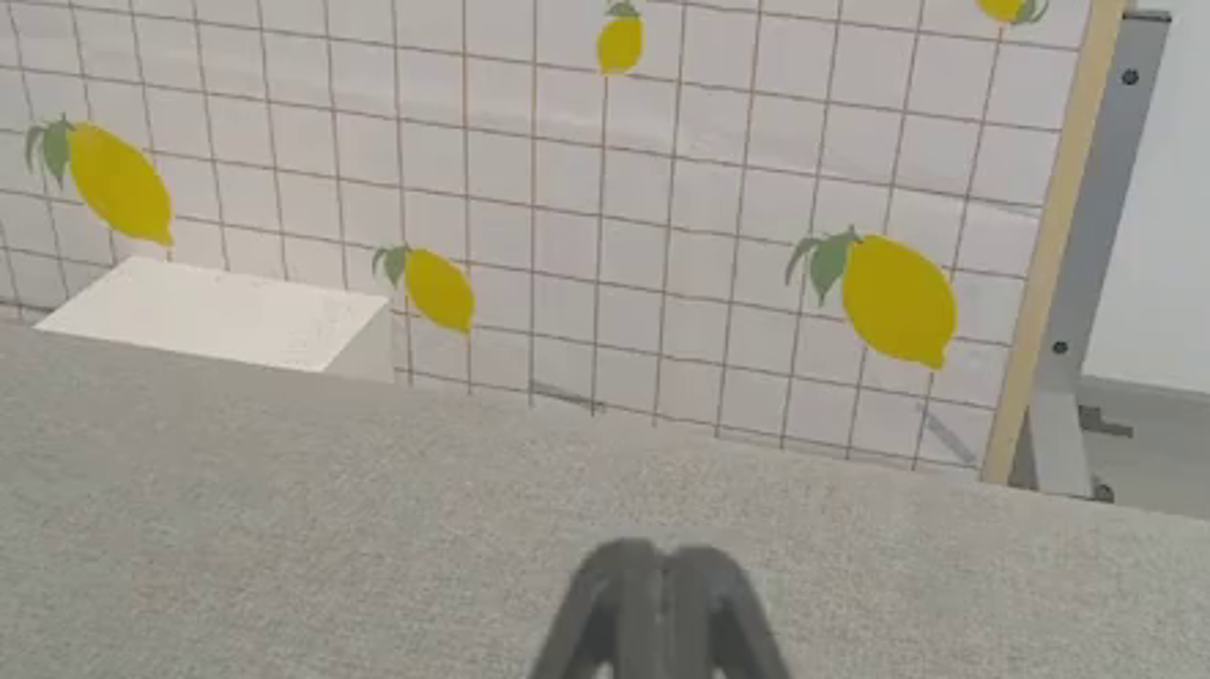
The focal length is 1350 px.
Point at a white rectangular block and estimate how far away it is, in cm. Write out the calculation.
Location: (168, 305)
Endpoints: (81, 291), (389, 341)
Span in pixels = sqrt((389 - 81)**2 + (341 - 291)**2) = 312 px
Actual span ~ 23.7 cm
Depth = focal length * actual span / span in pixels = 1350 * 23.7 / 312 = 102.5 cm
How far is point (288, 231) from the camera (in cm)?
101.4
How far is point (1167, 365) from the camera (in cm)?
109.6
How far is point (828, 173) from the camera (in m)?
0.892
